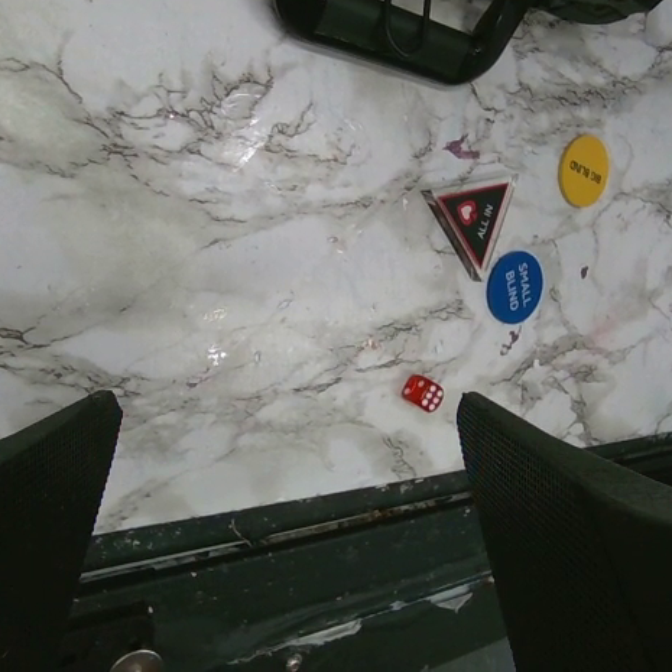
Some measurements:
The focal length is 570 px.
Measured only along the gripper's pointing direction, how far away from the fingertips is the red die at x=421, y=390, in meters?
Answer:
About 0.11m along the axis.
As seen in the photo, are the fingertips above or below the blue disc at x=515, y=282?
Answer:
The fingertips appear below the blue disc at x=515, y=282 in the photo.
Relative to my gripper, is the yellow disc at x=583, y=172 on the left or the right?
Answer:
Looks like right.
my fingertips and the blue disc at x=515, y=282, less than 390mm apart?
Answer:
Yes.
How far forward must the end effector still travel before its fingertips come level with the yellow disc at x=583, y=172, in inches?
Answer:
Approximately 10in.
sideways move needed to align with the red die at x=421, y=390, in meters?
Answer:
Estimate: 0.07m right.
